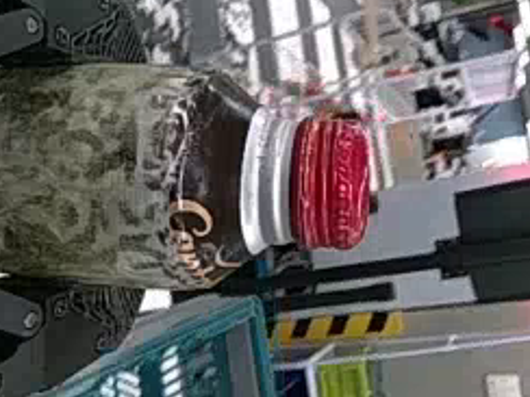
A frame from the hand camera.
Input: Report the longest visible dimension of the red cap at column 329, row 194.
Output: The longest visible dimension of the red cap at column 329, row 194 is 1.4 in.
